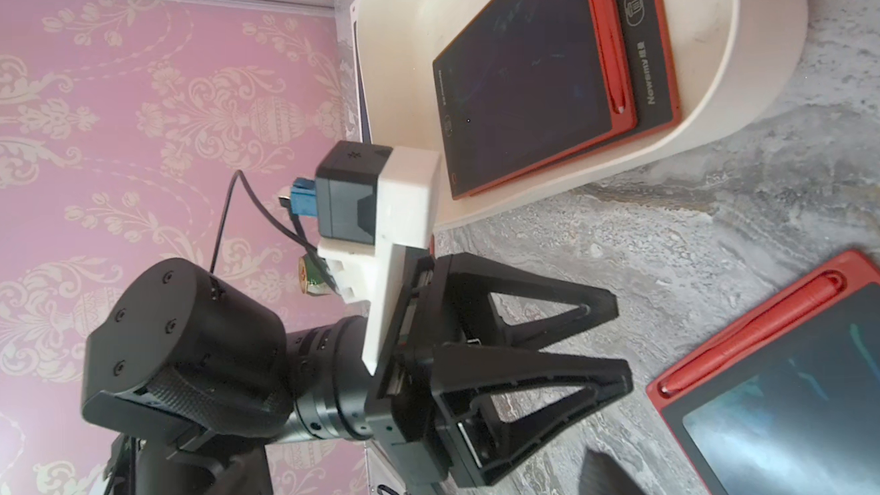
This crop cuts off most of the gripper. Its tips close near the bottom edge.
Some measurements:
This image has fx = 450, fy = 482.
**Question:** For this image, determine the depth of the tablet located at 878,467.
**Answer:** approx. 0.198 m

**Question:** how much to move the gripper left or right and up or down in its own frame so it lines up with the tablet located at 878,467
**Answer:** 0.202 m to the right; 0.090 m down

